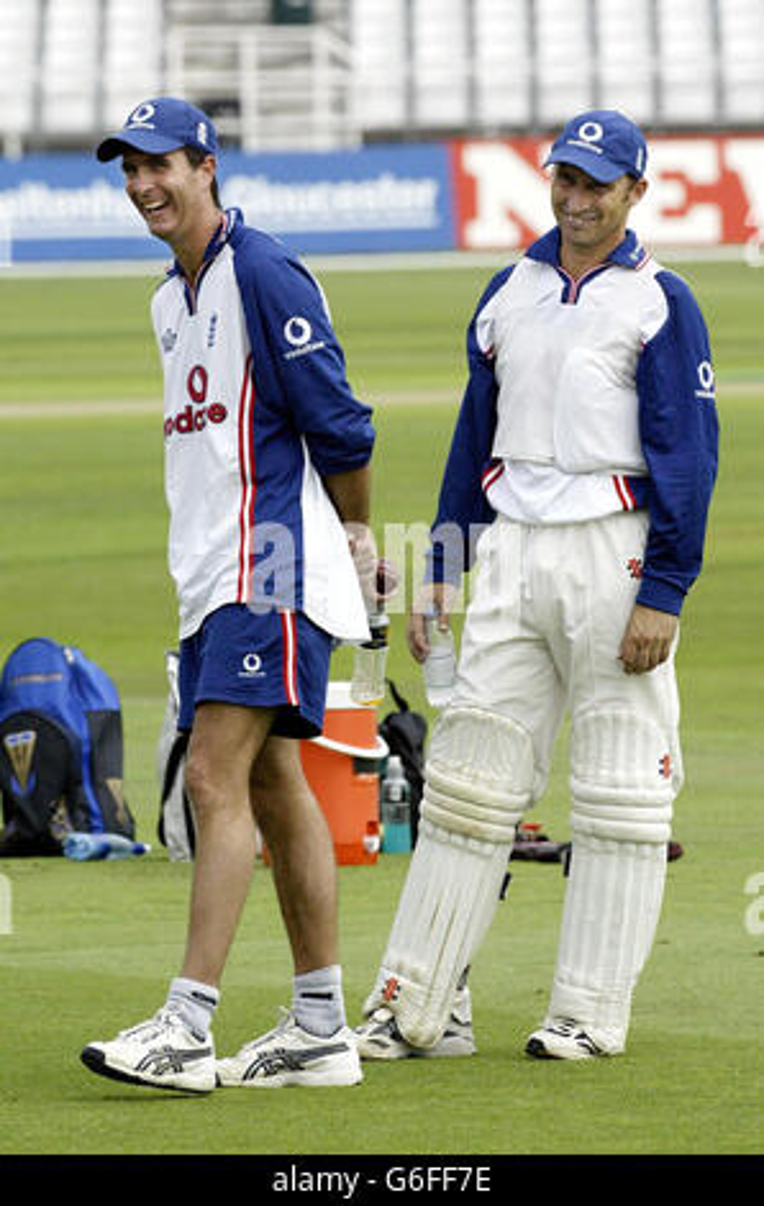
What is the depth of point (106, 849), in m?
18.734
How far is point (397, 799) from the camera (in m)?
19.047
